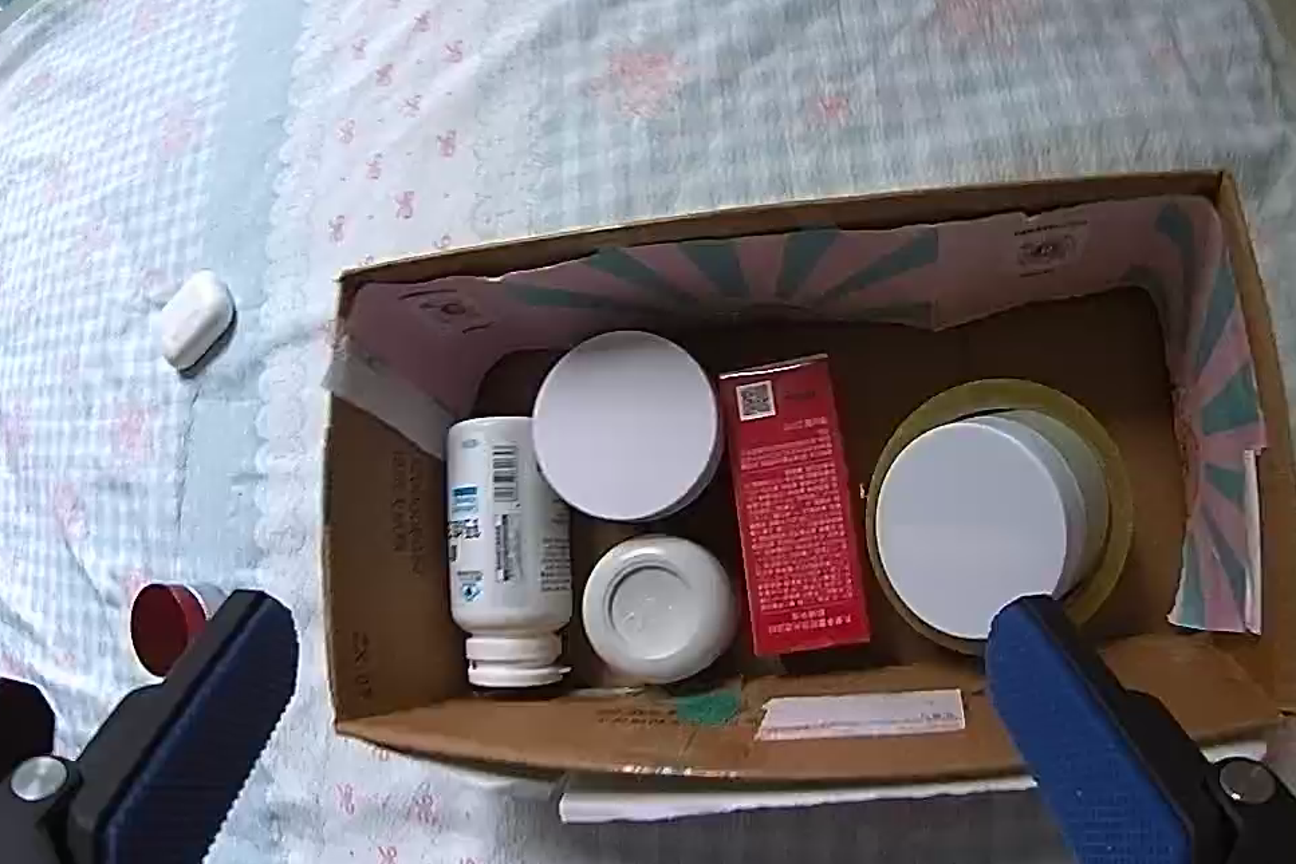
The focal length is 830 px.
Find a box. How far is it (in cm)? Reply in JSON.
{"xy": [1106, 291], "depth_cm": 28.8}
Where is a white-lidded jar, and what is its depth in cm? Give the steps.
Pixel: (511, 568)
Opposite edges: (507, 416), (513, 687)
Span in pixels = √((513 - 507)² + (687 - 416)²) = 271 px
True span ≈ 10.7 cm
Distance from the camera = focal length × true span / span in pixels = 830 × 10.7 / 271 = 32.8 cm
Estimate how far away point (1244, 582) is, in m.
0.195
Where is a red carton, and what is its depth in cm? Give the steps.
Pixel: (794, 502)
Opposite edges: (776, 364), (812, 648)
Span in pixels = √((812 - 776)² + (648 - 364)²) = 286 px
True span ≈ 10.3 cm
Distance from the camera = focal length × true span / span in pixels = 830 × 10.3 / 286 = 29.9 cm
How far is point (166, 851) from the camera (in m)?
0.070
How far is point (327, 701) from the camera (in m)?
0.376
